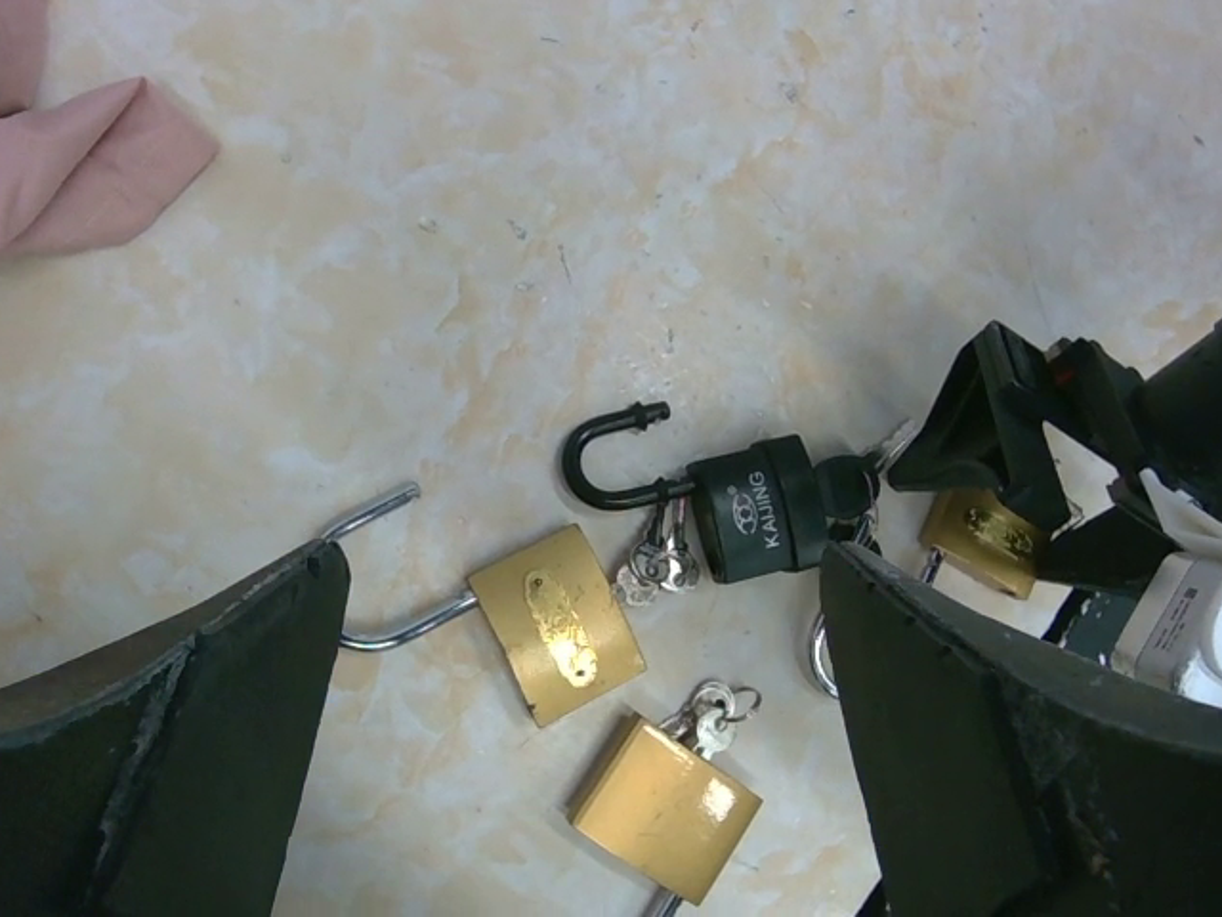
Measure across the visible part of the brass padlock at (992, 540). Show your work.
True span ≈ 5.3 cm
Opposite edges: (931, 504), (1036, 567)
Span in the image = √((1036 - 931)² + (567 - 504)²) = 122 px
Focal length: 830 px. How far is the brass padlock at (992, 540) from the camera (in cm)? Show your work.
Distance from the camera = focal length · true span / span in the image = 830 · 5.3 / 122 = 36.1 cm
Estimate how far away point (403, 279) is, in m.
0.34
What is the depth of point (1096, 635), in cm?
39.8
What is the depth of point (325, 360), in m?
0.33
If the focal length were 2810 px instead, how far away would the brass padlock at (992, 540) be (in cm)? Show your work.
Distance from the camera = focal length · true span / span in the image = 2810 · 5.3 / 122 = 122.1 cm
